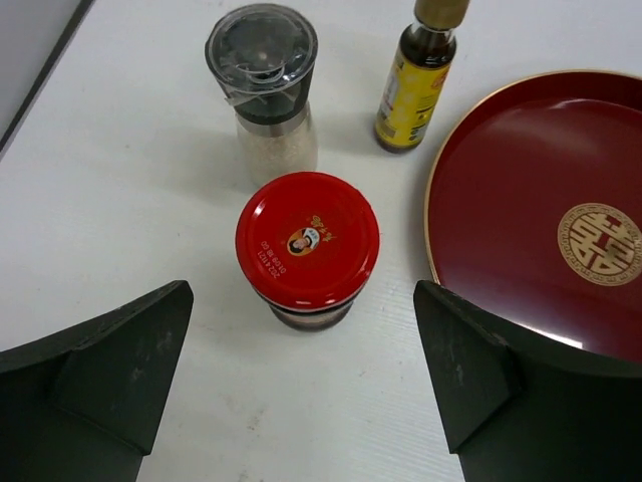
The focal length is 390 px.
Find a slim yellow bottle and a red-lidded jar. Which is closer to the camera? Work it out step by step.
Slim yellow bottle: pixel (426, 49), depth ≈ 24.1 cm
Red-lidded jar: pixel (306, 230), depth ≈ 18.0 cm
Comparison: 18.0 < 24.1
Answer: red-lidded jar
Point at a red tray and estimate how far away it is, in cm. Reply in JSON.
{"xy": [534, 195], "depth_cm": 32.6}
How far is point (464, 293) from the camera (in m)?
0.302
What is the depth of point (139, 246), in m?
0.319
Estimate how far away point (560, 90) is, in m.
0.346
